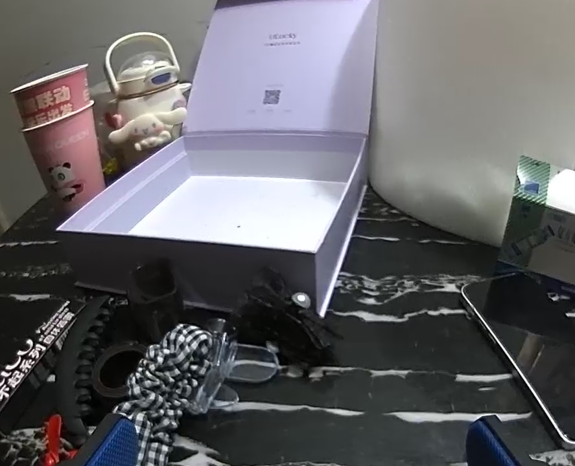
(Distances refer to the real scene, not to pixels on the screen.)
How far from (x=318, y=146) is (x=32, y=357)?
34.0 cm

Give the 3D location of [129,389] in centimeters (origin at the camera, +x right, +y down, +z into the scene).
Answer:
(-8.0, 7.5, 17.6)

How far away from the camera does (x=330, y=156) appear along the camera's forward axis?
43.2 centimetres

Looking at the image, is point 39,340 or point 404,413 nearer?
point 404,413

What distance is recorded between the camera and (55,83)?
32.5cm

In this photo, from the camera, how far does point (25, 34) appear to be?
0.653m

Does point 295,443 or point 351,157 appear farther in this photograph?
point 351,157

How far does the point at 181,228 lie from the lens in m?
0.383

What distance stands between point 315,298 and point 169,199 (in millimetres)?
258

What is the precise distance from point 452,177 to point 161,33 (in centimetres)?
59.2

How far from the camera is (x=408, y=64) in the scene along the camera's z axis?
35.2 centimetres

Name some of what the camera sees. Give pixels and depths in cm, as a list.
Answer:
- checked scrunchie (168, 370): 18.7 cm
- phone (543, 351): 21.4 cm
- black bow (284, 318): 23.2 cm
- white foam block (485, 98): 28.8 cm
- open lilac box (213, 221): 38.9 cm
- long black carton (19, 370): 21.6 cm

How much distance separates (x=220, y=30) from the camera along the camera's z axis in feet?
1.593

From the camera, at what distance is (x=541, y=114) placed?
0.255 metres

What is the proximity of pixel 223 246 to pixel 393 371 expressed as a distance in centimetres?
13.0

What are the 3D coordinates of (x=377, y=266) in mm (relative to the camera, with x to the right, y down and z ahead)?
(72, 26, 315)

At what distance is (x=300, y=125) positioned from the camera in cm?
43.1

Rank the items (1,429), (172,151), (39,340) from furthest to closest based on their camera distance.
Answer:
(172,151) > (39,340) > (1,429)
